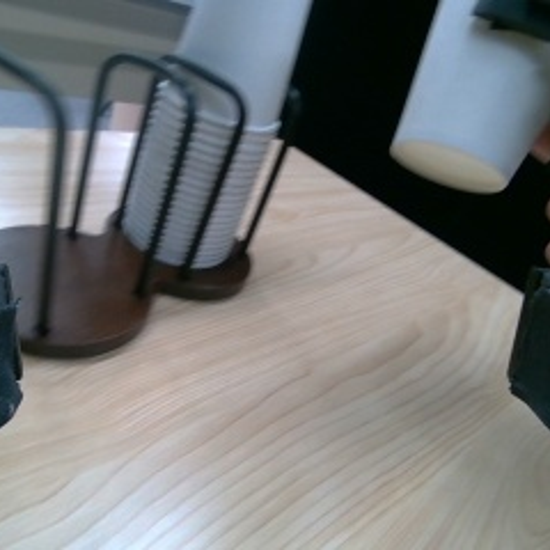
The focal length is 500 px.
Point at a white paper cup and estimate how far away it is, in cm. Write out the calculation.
Location: (493, 79)
Opposite edges: (462, 188), (513, 34)
Size in pixels = √((513 − 462)² + (188 − 34)²) = 162 px
True size ≈ 6.6 cm
Distance from the camera = focal length × true size / size in pixels = 500 × 6.6 / 162 = 20.4 cm
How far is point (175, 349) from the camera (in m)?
0.275
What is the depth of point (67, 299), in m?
0.263
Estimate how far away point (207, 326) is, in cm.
30.0
